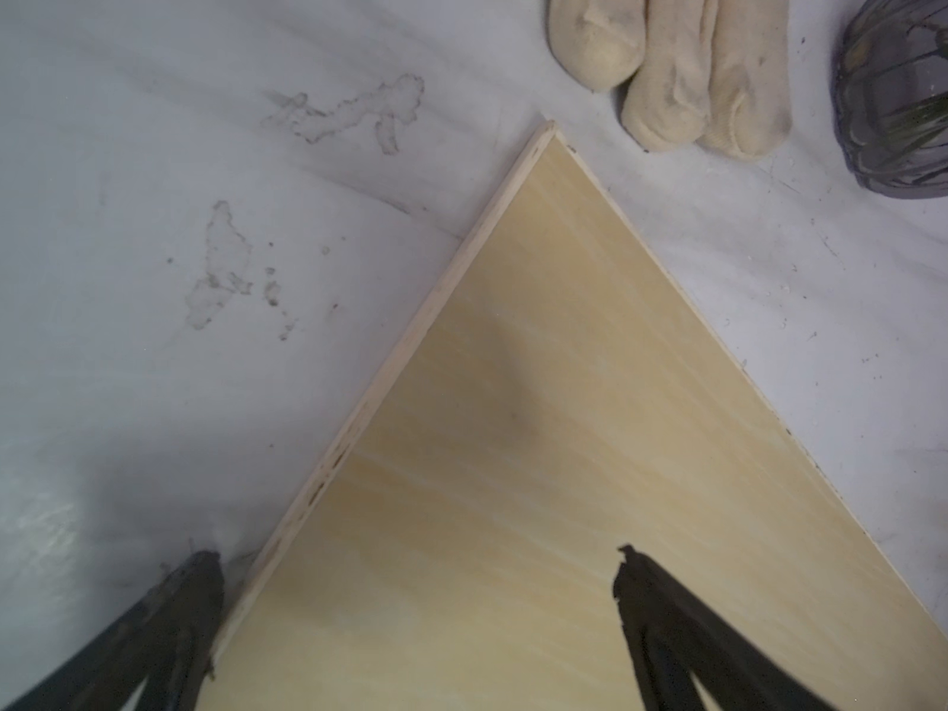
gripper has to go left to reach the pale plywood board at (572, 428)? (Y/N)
N
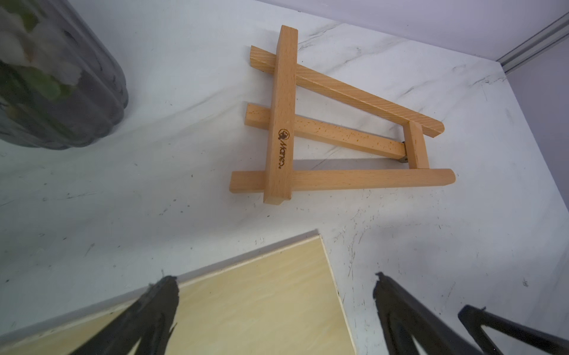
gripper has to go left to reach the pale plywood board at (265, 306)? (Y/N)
Y
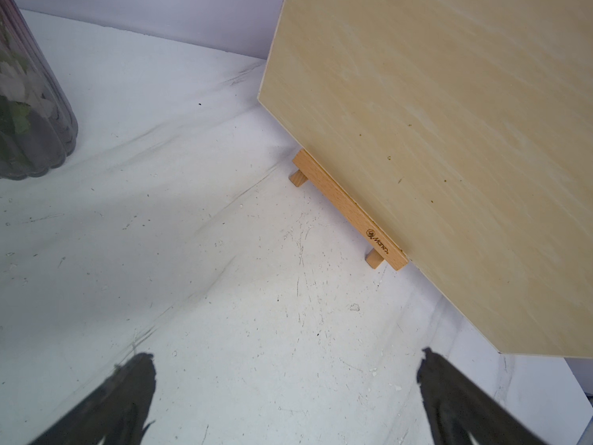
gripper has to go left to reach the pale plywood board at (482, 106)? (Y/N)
N
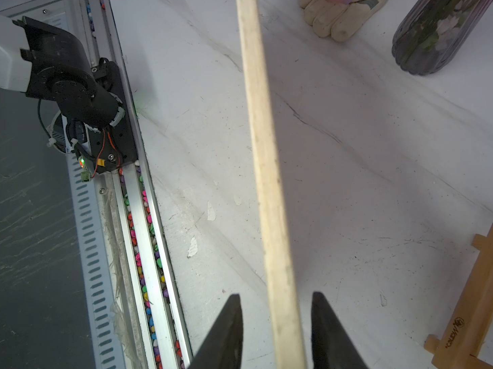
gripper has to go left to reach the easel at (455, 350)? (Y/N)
N
